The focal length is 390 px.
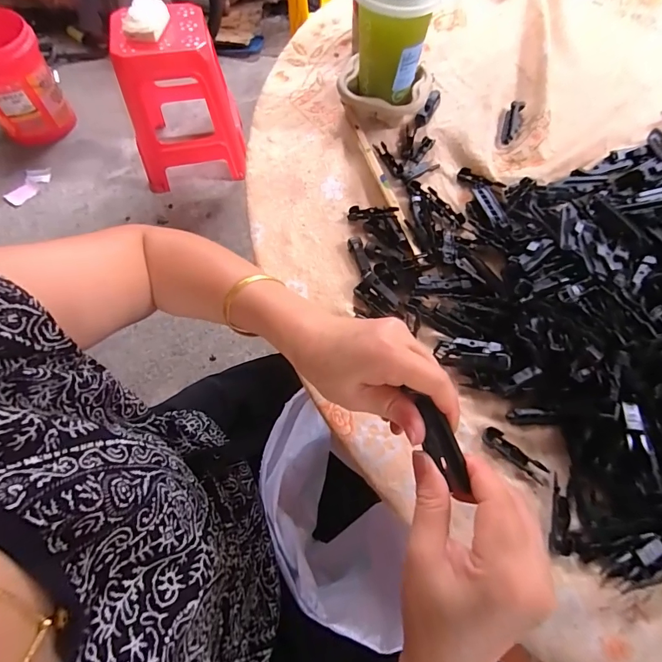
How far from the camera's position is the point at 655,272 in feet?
1.099

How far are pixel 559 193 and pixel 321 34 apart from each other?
1.406 feet

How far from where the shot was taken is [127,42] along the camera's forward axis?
1006mm

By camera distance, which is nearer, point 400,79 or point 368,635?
point 400,79

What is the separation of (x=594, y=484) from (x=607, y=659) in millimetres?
107

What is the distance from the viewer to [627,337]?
309 mm

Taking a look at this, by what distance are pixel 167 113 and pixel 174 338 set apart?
997 mm

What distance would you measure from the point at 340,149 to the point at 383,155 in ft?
0.172

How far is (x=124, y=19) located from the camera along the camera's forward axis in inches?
38.40

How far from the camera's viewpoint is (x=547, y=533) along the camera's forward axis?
1.011 feet

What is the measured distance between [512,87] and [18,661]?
702mm

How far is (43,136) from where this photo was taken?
4.481 ft

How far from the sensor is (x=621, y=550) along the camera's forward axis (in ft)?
0.959

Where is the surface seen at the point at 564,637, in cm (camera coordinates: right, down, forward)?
(16.1, 20.6, 28.8)

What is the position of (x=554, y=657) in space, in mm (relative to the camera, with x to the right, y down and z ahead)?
(154, 221, 291)

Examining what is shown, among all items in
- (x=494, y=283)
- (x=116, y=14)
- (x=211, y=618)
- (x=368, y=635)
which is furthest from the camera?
(x=116, y=14)

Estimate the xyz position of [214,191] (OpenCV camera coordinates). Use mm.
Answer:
(-436, -533, 1405)

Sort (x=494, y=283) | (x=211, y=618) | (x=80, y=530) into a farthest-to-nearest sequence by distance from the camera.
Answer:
(x=494, y=283) > (x=211, y=618) > (x=80, y=530)

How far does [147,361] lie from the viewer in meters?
1.147

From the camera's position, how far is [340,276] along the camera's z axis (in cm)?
39.0

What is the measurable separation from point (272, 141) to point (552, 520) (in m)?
0.474

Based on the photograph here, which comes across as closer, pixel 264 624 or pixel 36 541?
pixel 36 541

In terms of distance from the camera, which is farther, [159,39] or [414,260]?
[159,39]
